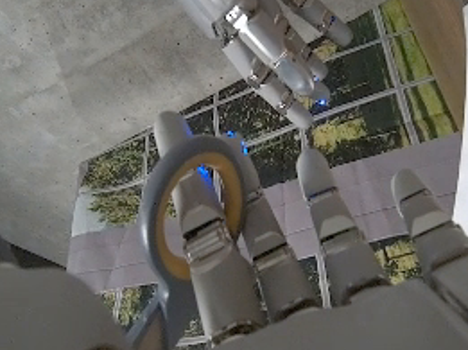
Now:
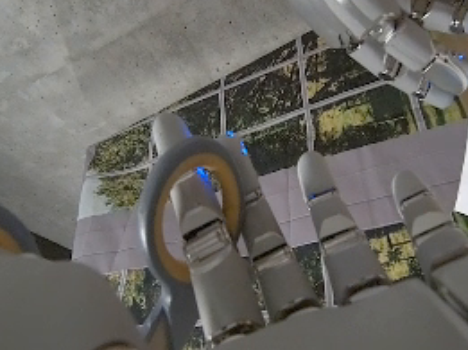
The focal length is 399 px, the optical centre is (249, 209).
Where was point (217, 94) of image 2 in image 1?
[212, 109]
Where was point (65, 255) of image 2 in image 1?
[50, 267]
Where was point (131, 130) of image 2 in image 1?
[124, 146]
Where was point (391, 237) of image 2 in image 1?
[388, 250]
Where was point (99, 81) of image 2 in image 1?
[92, 97]
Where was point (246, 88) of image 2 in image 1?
[240, 103]
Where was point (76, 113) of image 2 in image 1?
[68, 129]
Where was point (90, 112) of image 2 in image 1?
[83, 127]
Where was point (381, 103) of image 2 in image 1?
[373, 117]
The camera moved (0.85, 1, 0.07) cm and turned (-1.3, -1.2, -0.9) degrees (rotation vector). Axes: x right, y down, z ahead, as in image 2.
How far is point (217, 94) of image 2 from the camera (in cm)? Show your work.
Match in image 1: (212, 109)
Lens distortion: small, but non-square pixels can throw off triangulation
Depth by eye: about 96.8 cm
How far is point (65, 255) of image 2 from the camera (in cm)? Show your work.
Match in image 1: (50, 267)
Lens distortion: small
Corrected for the turn = (50, 267) rotated by (1.3, 1.2, 0.9) degrees = (60, 254)
Disparity in x = 60 - 65 = -5 px, too small to triangulate
Depth by eye: about 171.1 cm
